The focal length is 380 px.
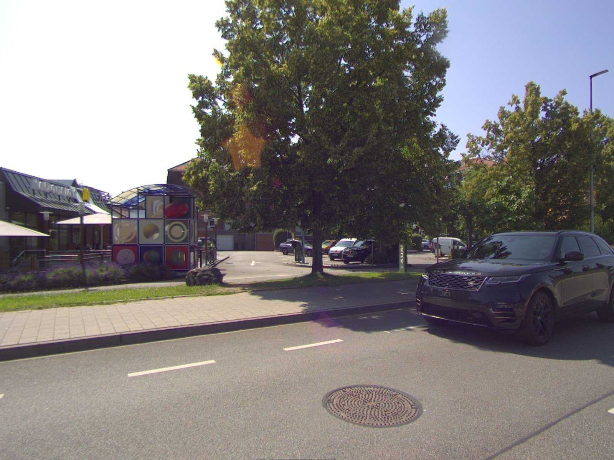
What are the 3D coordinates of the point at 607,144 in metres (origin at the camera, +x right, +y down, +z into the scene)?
(22.16, -6.07, 28.40)

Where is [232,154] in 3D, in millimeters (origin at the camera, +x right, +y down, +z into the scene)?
(-2297, -2234, 11550)

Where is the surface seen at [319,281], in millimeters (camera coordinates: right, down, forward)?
(358, 1445, 10909)

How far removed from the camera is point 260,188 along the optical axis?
1056 cm

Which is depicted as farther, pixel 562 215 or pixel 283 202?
pixel 562 215

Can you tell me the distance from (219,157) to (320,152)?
3.25 m

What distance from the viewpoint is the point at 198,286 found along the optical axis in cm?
984

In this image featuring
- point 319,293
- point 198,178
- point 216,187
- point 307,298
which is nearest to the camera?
point 307,298

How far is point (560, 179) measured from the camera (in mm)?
21396

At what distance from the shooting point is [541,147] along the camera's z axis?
2286 centimetres

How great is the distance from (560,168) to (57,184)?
31.0m

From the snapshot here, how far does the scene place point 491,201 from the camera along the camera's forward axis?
2040cm

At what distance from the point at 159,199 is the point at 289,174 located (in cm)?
1077

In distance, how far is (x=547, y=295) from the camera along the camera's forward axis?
5.67 m

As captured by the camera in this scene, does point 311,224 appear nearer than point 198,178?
Yes

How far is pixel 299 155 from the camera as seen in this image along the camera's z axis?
33.1ft

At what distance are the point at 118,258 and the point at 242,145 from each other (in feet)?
36.4

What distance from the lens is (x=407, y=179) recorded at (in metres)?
12.0

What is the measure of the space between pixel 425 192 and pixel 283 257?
17247 mm

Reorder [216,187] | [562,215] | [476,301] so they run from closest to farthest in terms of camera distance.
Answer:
[476,301]
[216,187]
[562,215]

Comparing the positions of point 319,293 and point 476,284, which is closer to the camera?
point 476,284

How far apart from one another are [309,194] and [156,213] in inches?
349

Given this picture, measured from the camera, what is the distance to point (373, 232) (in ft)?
43.5
